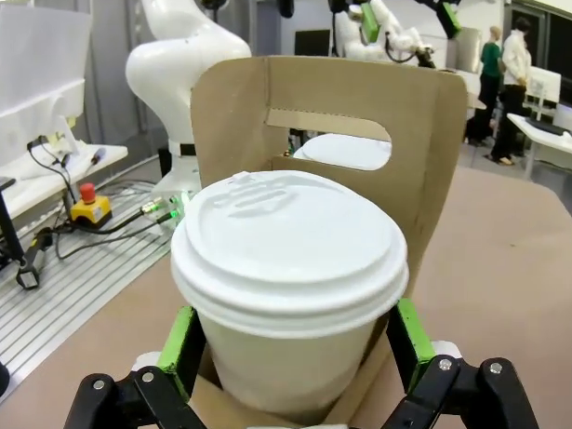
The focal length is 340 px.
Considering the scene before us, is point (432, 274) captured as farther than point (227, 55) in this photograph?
No

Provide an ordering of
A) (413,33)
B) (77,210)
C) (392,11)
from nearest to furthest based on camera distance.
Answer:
(77,210) < (413,33) < (392,11)

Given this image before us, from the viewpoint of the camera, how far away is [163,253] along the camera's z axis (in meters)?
0.643

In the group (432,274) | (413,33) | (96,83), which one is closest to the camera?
(432,274)

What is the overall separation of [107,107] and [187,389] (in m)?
3.493

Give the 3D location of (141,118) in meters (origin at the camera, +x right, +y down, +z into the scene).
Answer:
(-1.544, -1.034, 3.320)

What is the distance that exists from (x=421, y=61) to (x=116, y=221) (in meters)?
1.828

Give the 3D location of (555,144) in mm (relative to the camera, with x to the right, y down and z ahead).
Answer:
(1079, -289, 1030)

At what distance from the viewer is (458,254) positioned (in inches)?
15.54

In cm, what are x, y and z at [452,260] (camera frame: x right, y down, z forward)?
(20.7, 5.6, 38.5)

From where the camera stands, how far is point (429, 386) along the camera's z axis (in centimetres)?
8.5

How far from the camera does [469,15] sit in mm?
4588

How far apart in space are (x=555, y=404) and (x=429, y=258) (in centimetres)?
23.6

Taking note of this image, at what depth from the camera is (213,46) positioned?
0.576 meters

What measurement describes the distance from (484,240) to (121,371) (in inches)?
18.48

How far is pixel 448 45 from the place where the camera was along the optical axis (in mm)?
4964

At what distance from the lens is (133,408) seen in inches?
3.50

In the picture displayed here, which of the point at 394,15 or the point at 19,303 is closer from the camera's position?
the point at 19,303

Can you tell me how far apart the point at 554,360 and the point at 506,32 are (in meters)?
6.476

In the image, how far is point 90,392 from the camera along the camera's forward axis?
0.082 meters

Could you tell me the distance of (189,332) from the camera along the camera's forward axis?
0.119m

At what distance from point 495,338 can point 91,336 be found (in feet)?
1.282

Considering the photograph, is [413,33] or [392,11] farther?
[392,11]
